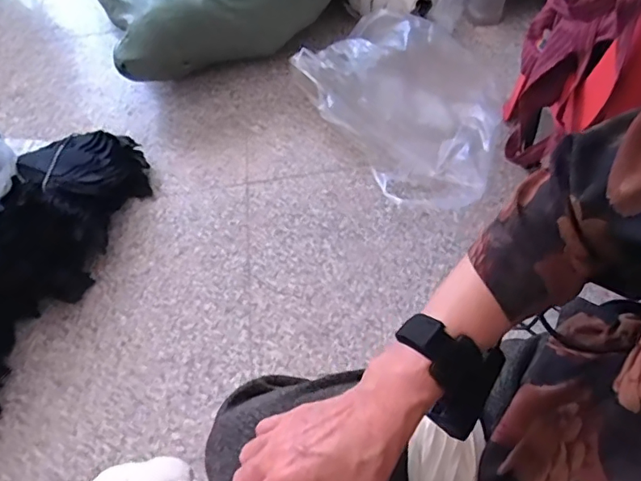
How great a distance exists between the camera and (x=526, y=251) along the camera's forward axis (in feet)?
1.148

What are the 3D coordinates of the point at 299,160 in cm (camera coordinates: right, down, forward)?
(-4.7, -18.9, 124.7)

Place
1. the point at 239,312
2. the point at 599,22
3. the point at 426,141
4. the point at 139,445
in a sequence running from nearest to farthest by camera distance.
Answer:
the point at 599,22 → the point at 139,445 → the point at 239,312 → the point at 426,141

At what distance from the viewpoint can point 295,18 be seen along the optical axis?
138.2cm

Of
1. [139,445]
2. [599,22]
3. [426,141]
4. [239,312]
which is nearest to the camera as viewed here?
[599,22]

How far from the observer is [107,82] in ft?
4.772

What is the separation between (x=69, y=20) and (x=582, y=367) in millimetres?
1897

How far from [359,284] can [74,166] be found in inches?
25.27

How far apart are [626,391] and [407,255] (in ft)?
2.643

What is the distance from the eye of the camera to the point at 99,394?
100.8cm

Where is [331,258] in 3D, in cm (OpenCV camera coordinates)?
(2.3, 3.6, 108.9)

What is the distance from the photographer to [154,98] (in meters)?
1.408

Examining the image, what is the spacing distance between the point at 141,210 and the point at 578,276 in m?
1.050

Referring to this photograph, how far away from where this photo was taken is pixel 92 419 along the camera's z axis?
98.4 cm

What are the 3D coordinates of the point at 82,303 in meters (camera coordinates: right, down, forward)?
(-0.475, 0.125, 1.105)

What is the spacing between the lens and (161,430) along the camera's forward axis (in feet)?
3.133

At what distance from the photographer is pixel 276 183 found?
1.210 m

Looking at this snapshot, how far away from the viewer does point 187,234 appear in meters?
1.165

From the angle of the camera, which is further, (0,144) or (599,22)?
(0,144)

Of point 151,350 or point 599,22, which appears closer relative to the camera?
point 599,22

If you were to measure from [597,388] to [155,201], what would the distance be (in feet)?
3.399

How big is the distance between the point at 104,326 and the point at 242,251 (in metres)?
0.301

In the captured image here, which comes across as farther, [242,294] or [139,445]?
[242,294]
